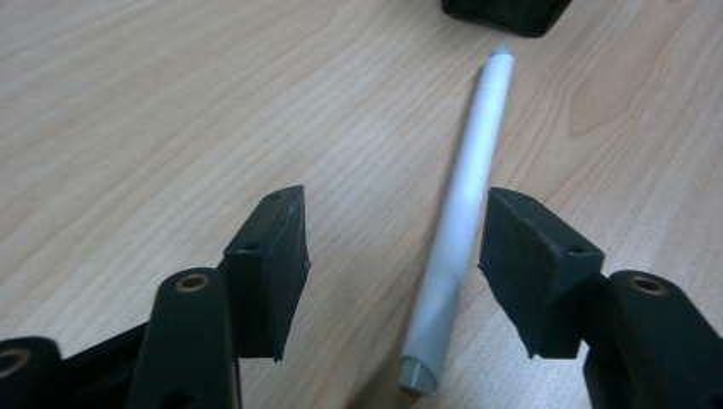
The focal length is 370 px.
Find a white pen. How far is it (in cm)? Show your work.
Location: (447, 264)
Edges: (442, 215), (476, 224)
Apparent size = √((476 - 442)² + (224 - 215)²) = 35 px
True size ≈ 1.2 cm
Distance from the camera = focal length × true size / apparent size = 370 × 1.2 / 35 = 12.7 cm
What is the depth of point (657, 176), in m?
0.149
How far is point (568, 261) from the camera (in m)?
0.067
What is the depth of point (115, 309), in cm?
11.8
